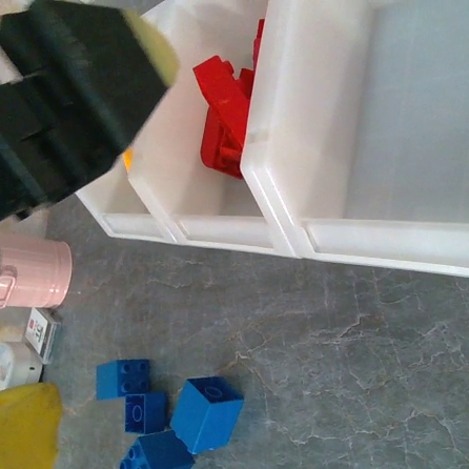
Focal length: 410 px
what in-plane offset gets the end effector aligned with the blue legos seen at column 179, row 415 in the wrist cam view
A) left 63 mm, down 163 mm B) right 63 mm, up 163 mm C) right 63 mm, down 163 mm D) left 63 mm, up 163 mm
A)

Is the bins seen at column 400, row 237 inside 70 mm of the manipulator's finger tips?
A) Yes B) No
B)

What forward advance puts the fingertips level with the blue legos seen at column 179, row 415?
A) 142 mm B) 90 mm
A)

